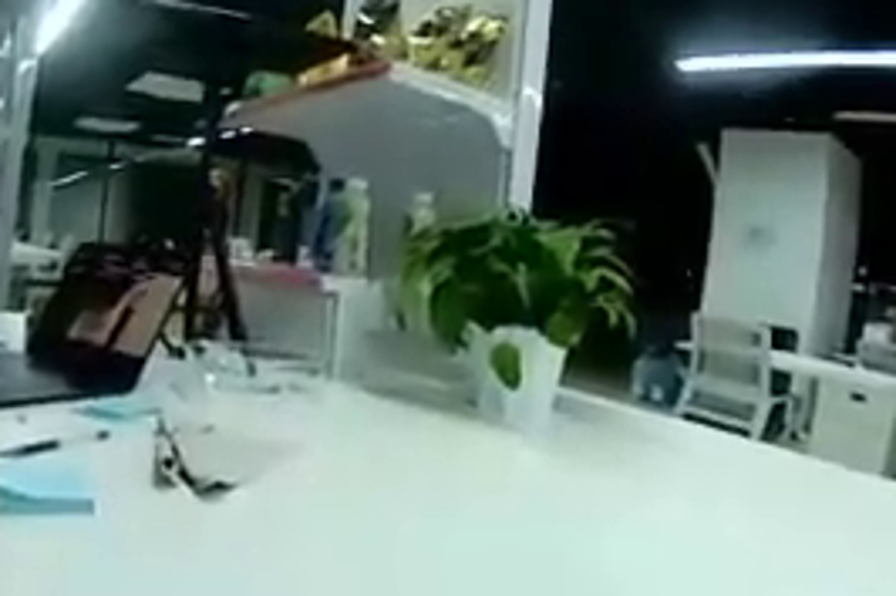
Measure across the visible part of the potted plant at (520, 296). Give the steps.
True size ≈ 29.4 cm
Endpoints: (452, 349), (607, 230)
Size in pixels = √((607 − 452)² + (349 − 230)²) = 195 px
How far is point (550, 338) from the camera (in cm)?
98.3
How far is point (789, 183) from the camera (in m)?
4.979
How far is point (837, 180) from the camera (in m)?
4.767
